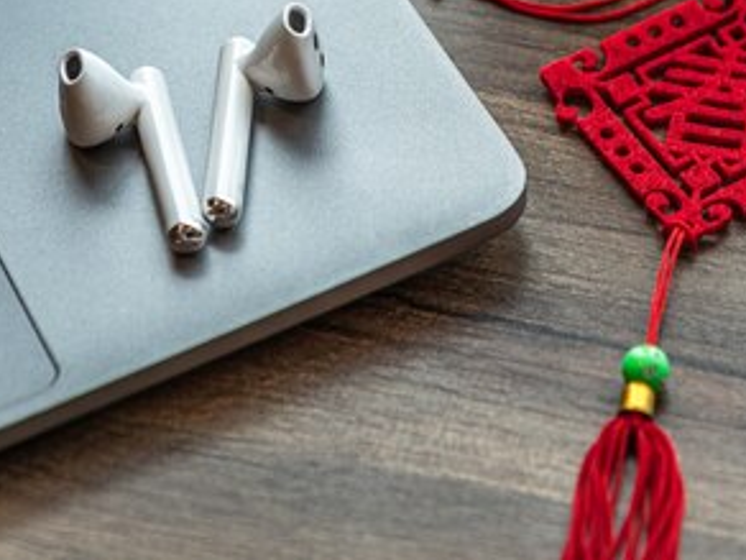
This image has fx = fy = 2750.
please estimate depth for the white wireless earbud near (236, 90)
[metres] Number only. 0.481
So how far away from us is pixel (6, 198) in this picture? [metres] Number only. 0.470
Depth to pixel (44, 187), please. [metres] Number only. 0.472
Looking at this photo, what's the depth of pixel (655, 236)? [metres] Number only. 0.486
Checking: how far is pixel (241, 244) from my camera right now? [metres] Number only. 0.465
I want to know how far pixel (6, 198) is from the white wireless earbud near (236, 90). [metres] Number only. 0.043
